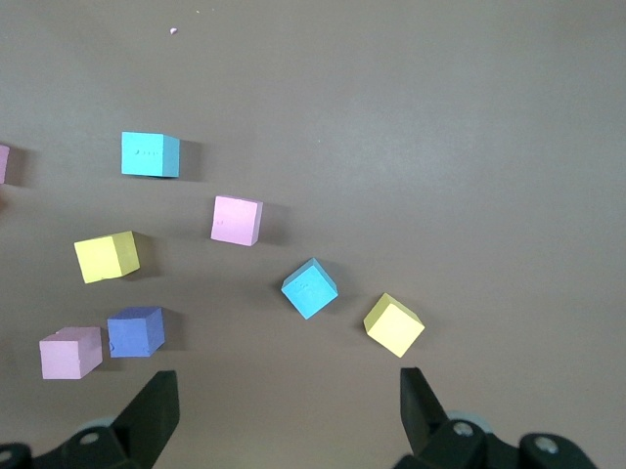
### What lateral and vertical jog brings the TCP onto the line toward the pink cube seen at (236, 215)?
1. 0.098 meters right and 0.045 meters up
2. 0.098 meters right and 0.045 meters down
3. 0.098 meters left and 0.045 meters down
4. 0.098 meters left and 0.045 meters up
4. 0.098 meters left and 0.045 meters up

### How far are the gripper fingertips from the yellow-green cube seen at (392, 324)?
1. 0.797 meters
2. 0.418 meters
2. 0.418 meters

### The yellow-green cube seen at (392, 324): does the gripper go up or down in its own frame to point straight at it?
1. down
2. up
1. down

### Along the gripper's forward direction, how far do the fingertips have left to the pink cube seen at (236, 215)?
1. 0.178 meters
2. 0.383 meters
2. 0.383 meters

